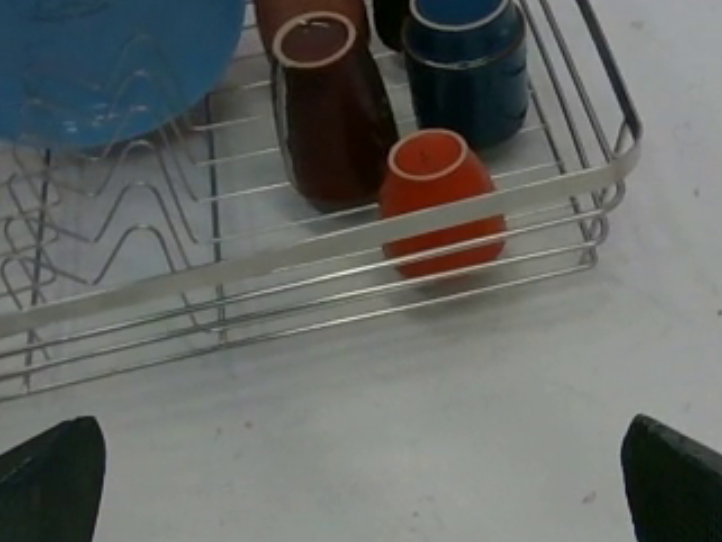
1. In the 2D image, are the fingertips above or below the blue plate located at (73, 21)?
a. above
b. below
b
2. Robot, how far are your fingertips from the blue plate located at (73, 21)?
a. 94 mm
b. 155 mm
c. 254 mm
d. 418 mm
d
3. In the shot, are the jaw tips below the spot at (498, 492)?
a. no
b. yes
a
